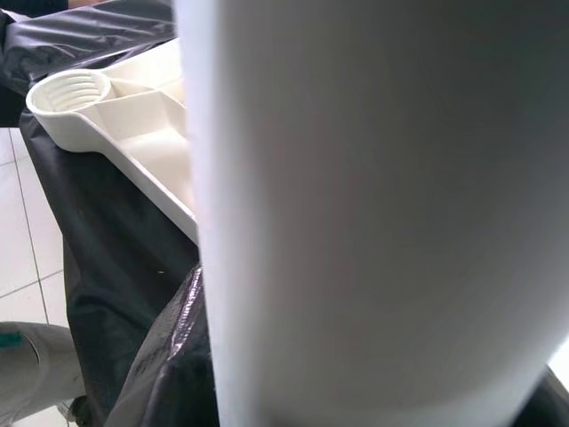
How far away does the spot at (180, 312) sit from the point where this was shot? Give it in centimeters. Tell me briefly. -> About 6.8 cm.
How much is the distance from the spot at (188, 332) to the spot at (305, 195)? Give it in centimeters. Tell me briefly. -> ~3.5 cm
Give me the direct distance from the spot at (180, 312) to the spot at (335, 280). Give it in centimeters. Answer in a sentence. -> It comes to 3.2 cm.
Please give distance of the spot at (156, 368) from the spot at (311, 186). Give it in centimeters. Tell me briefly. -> roughly 4.1 cm
